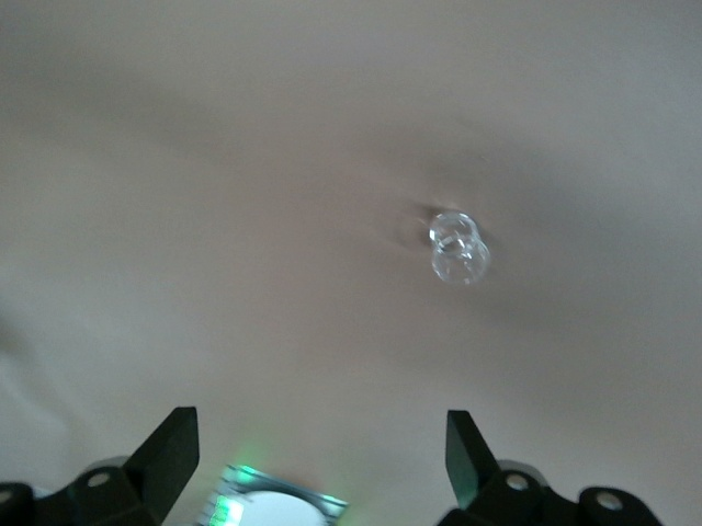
From the camera's viewpoint, the closer of pixel <679, 173> and pixel <343, 453> is pixel <679, 173>.
Along the camera's viewing axis, pixel <223, 455> is 63 cm out.
From the viewpoint of this photo, pixel <551, 492> is 11 cm away.
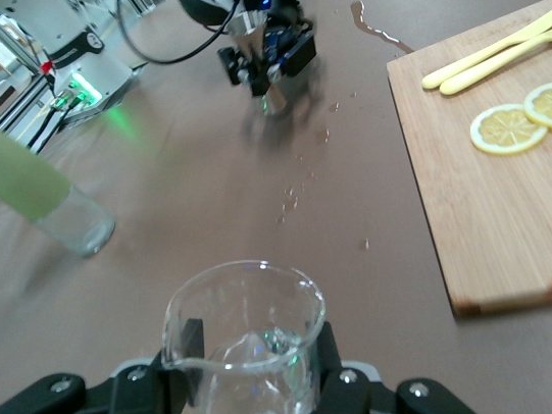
From the camera's viewpoint, the closer of pixel <534, 249> and the cup at <247, 344> is the cup at <247, 344>.
Along the camera's viewing axis, pixel <252, 291> is 19 cm out.
From the viewpoint of this photo, pixel <498, 337> is 25 cm away.
